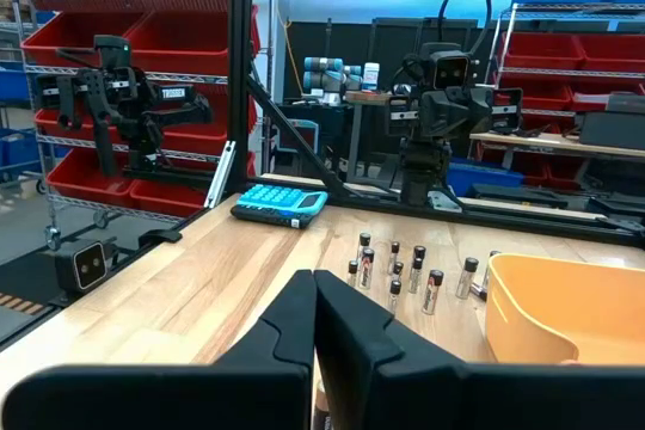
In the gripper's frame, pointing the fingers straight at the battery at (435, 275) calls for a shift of 6.2 inches right and 5.7 inches down.
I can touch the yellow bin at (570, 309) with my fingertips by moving 11.2 inches right, 6.6 inches down and 9.1 inches forward.
